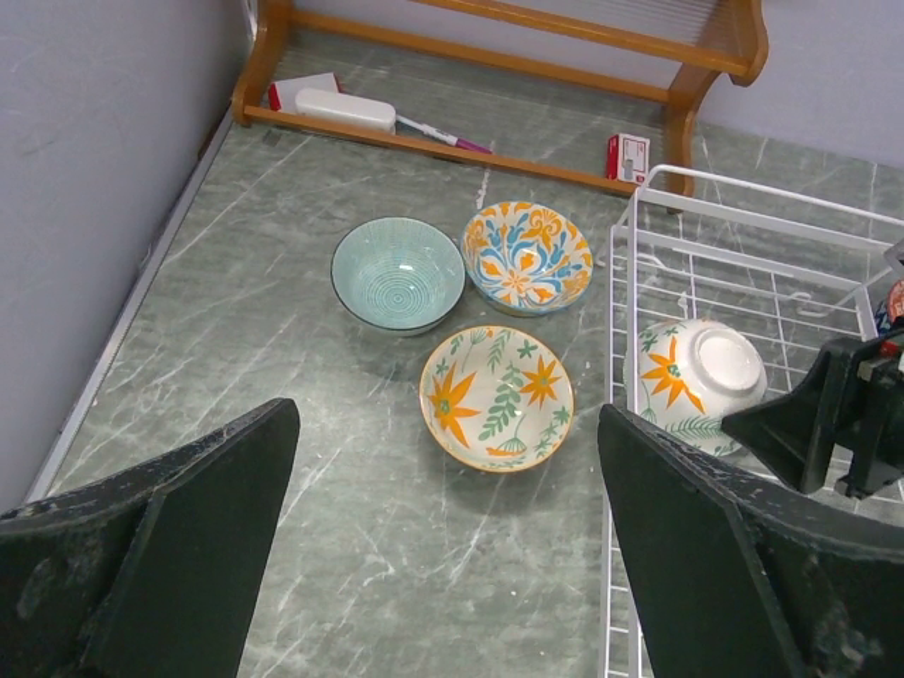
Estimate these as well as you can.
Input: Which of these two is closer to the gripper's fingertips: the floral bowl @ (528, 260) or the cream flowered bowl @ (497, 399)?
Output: cream flowered bowl
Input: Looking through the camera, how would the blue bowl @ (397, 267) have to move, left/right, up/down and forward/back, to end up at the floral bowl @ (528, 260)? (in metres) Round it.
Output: 0.12 right, 0.01 up and 0.05 forward
